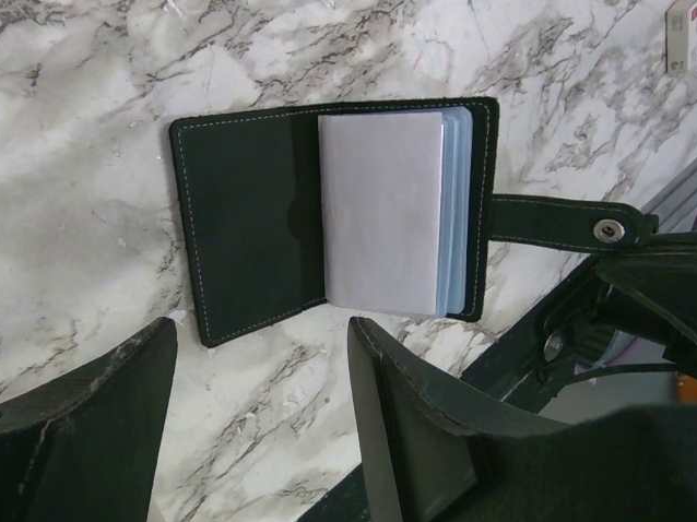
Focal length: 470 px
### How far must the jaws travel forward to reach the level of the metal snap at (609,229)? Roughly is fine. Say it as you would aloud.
forty-three millimetres

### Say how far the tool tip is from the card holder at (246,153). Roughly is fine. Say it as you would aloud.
ninety-one millimetres

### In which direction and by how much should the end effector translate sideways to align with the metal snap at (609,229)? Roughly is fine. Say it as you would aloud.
right one hundred thirty millimetres

